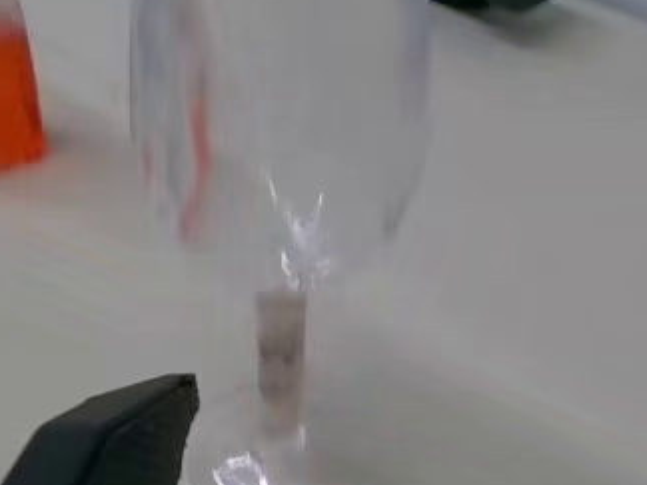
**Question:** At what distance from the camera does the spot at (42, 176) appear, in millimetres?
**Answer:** The camera is 391 millimetres from the spot at (42, 176).

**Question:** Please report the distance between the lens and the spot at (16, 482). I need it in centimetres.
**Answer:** Maybe 6.9 centimetres.

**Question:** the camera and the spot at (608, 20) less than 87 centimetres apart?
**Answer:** yes

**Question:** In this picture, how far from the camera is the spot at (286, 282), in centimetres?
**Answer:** Looks like 18.4 centimetres.

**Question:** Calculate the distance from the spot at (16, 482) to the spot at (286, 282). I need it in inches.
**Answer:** They're about 4.6 inches apart.

